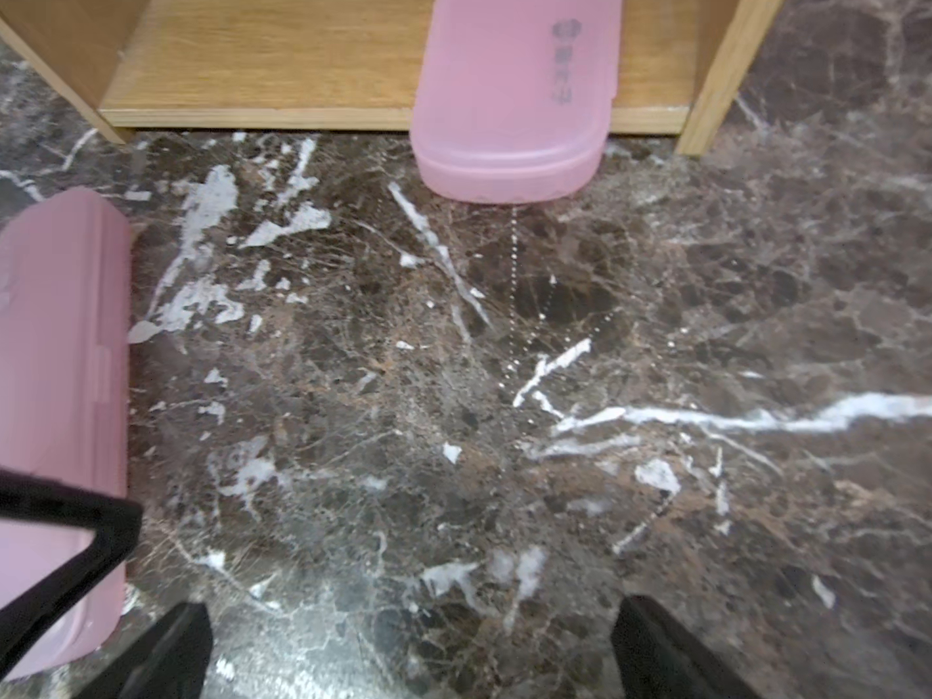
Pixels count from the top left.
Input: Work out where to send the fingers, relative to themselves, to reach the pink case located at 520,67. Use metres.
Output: 0.044 m to the right, 0.111 m up and 0.140 m forward from the fingertips.
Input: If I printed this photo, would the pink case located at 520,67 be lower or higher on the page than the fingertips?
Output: The pink case located at 520,67 is higher in the photo.
